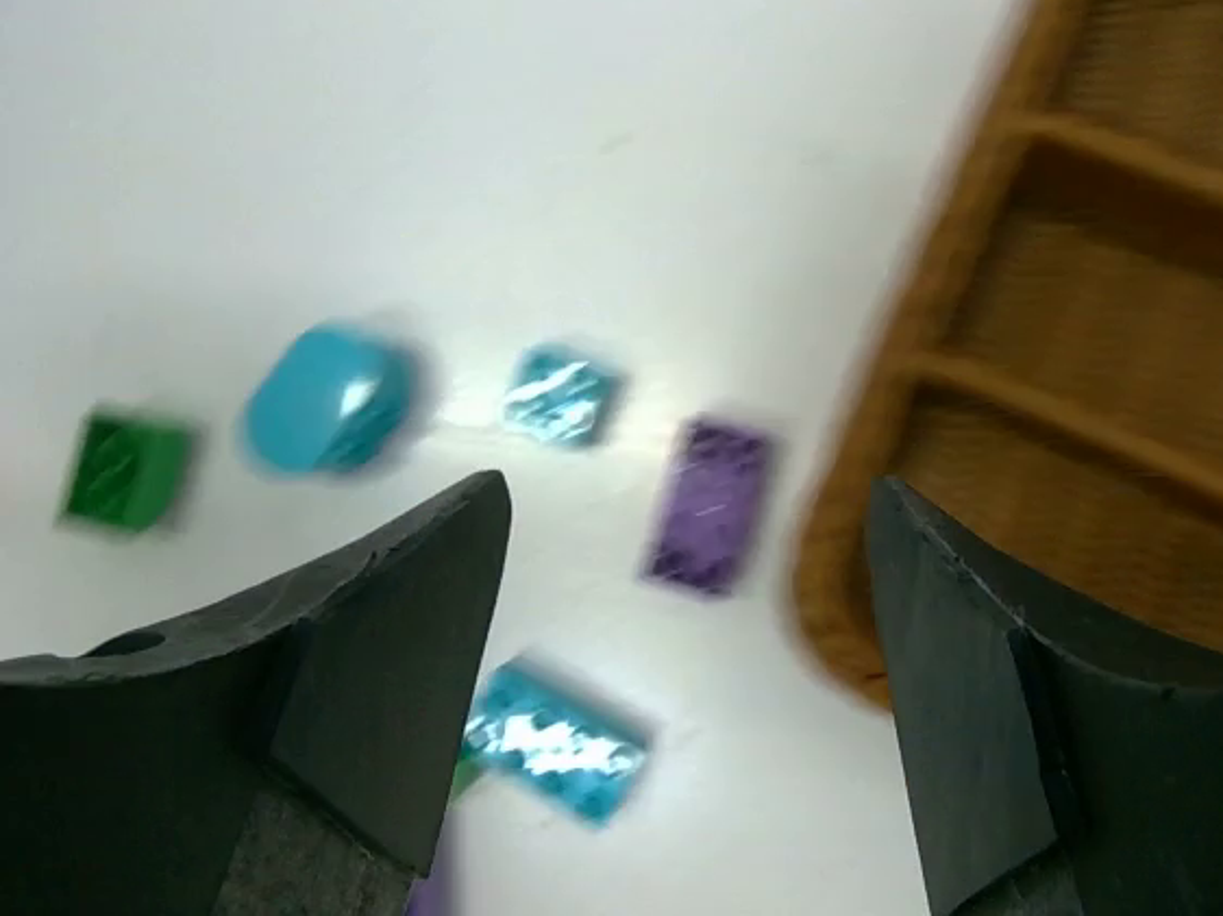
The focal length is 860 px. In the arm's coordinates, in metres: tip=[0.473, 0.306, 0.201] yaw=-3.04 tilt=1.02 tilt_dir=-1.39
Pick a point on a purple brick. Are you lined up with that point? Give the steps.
Purple brick: pixel (708, 503)
Going straight down, the gripper lands at: (766, 501)
Gap right in the picture ≈ -0.020 m
Gap up in the picture ≈ 0.000 m
Picture right, in the arm's axes = (cos(yaw), sin(yaw)) = (cos(-3.04), sin(-3.04)) = (-0.995, -0.101)
Picture up, in the arm's axes = (-sin(yaw), cos(yaw)) = (0.101, -0.995)
Move = gap right × picture right + gap up × picture up = -0.020 × (-0.995, -0.101) + 0.000 × (0.101, -0.995) = (0.020, 0.002) m
Target = tip + move = (0.473, 0.306) + (0.020, 0.002) = (0.493, 0.308) m
Length of the move = √(0.020² + 0.002²) = 0.02010 m
Lined up (within 0.02 m)? 0.02010 ≥ 0.02, so no
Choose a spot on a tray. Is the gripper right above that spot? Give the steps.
Tray: pixel (1132, 373)
Going straight down, the gripper lands at: (766, 501)
Gap right in the picture ≈ 0.134 m
Gap up in the picture ≈ 0.047 m
Picture right, in the arm's axes = (cos(yaw), sin(yaw)) = (cos(-3.04), sin(-3.04)) = (-0.995, -0.101)
Picture up, in the arm's axes = (-sin(yaw), cos(yaw)) = (0.101, -0.995)
Move = gap right × picture right + gap up × picture up = 0.134 × (-0.995, -0.101) + 0.047 × (0.101, -0.995) = (-0.129, -0.060) m
Target = tip + move = (0.473, 0.306) + (-0.129, -0.060) = (0.344, 0.246) m
Length of the move = √((-0.129)² + (-0.060)²) = 0.142 m
Lined up (within 0.02 m)? 0.142 ≥ 0.02, so no
